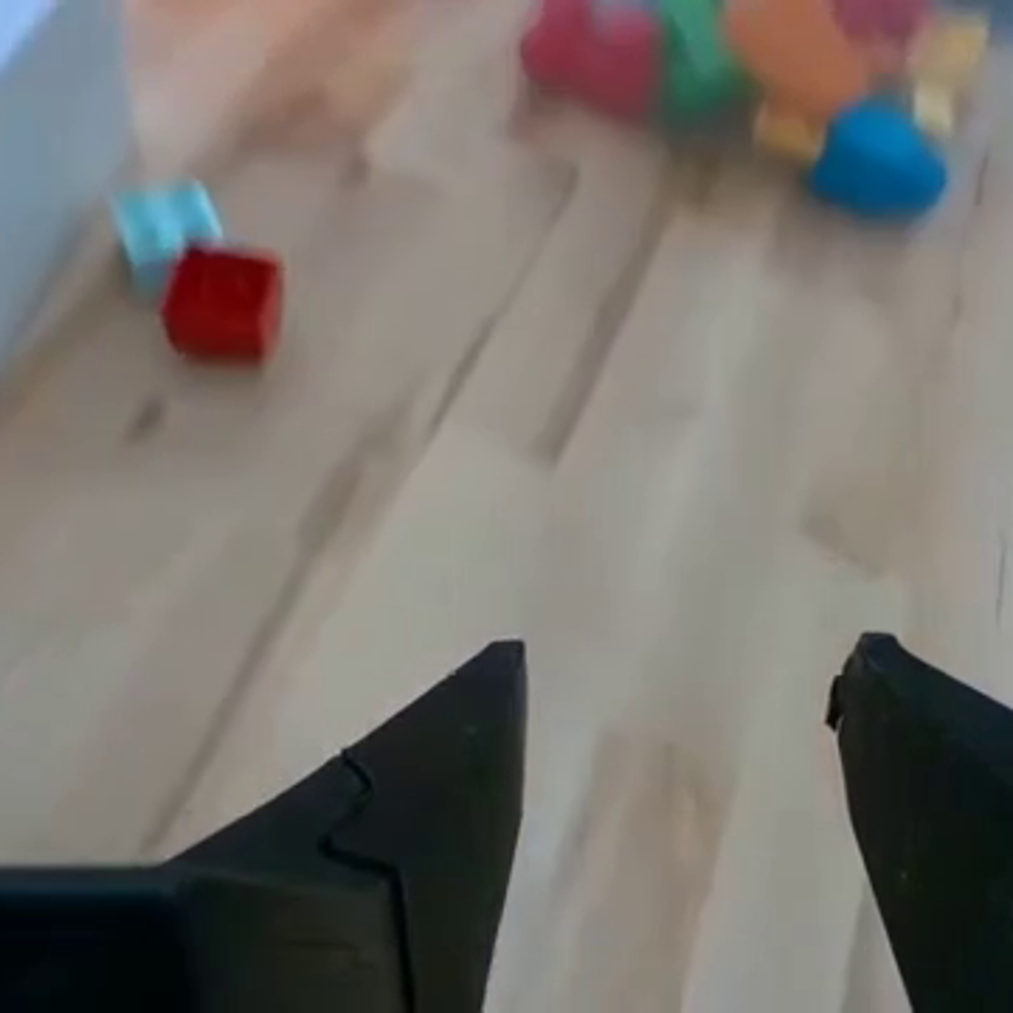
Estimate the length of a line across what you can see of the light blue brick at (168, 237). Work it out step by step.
True size ≈ 3.2 cm
Endpoints: (125, 250), (220, 222)
Size in the image = √((220 - 125)² + (250 - 222)²) = 99 px
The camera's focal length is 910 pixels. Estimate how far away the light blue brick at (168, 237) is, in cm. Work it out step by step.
Depth = focal length × true size / size in the image = 910 × 3.2 / 99 = 29.4 cm
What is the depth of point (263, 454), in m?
0.296
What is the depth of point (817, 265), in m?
0.405
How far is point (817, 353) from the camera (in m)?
0.376
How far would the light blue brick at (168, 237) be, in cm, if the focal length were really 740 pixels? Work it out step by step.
Depth = focal length × true size / size in the image = 740 × 3.2 / 99 = 23.9 cm
